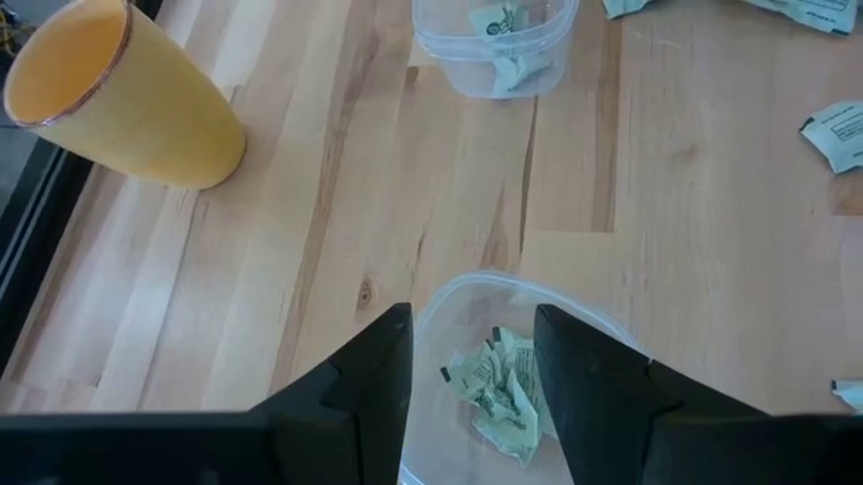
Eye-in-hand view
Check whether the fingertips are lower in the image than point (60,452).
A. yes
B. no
B.
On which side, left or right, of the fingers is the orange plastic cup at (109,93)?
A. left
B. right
A.
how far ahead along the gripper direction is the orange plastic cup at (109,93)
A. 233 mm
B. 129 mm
B.
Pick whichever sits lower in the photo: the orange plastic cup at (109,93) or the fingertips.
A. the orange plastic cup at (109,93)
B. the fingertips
B.
